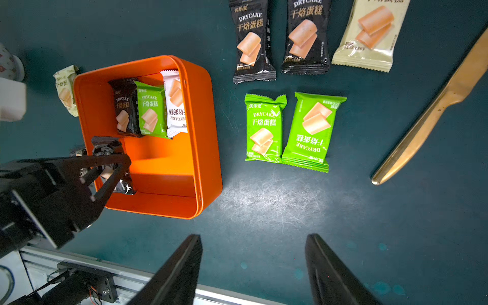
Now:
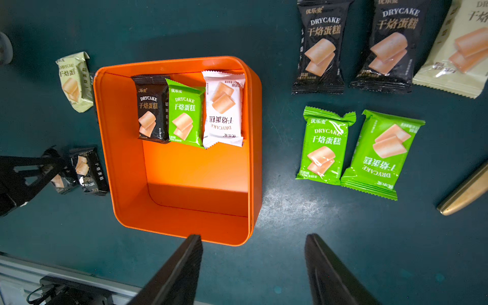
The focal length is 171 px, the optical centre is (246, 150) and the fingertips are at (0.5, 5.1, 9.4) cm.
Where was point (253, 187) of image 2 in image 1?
[199, 168]
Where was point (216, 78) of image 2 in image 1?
[171, 76]
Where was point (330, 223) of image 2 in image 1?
[281, 200]
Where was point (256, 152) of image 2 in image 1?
[202, 137]
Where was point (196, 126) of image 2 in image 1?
[160, 119]
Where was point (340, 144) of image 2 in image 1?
[276, 125]
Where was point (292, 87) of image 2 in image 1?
[233, 78]
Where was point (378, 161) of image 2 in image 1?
[309, 137]
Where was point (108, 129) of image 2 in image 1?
[89, 127]
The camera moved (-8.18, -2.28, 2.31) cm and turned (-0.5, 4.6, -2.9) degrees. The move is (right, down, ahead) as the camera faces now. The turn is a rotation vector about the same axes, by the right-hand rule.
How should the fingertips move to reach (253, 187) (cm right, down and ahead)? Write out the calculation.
In image 1: (199, 168)
Lens distortion: small
Without the rotation = (199, 168) rotated by (0.5, -4.6, 2.9) degrees = (183, 164)
Parallax in x = 183 − 253 = -70 px
Pixels from centre = 183 − 246 = -63 px
Depth = (focal length × move right − pixels from centre × move ahead) / parallax = (171 × (-8.18) − (-63) × 2.31) / (-70) = (-1398.78 − (-145.53)) / (-70) = -1253.25 / (-70) = 17.9 cm
Right of the camera ≈ 0.8 cm
Down from the camera ≈ 3.6 cm
From the fingertips = (right, down, depth) − fingertips = (0.8, 3.6, 17.9) − (0.5, 5.1, 9.4) = (0.3, -1.5, 8.5) cm
Between the fingers? no
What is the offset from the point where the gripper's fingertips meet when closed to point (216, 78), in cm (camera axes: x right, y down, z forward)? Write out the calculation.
In image 1: (171, 76)
Lens distortion: small
Without the rotation = (171, 76) rotated by (0.5, -4.6, 2.9) degrees = (158, 67)
Parallax in x = 158 − 216 = -58 px
Pixels from centre = 158 − 246 = -88 px
Depth = (focal length × move right − pixels from centre × move ahead) / parallax = (171 × (-8.18) − (-88) × 2.31) / (-58) = (-1398.78 − (-203.28)) / (-58) = -1195.5 / (-58) = 20.6 cm
Right of the camera ≈ -3.6 cm
Down from the camera ≈ -8.1 cm
From the fingertips = (right, down, depth) − fingertips = (-3.6, -8.1, 20.6) − (0.5, 5.1, 9.4) = (-4.1, -13.2, 11.2) cm
Between the fingers? no
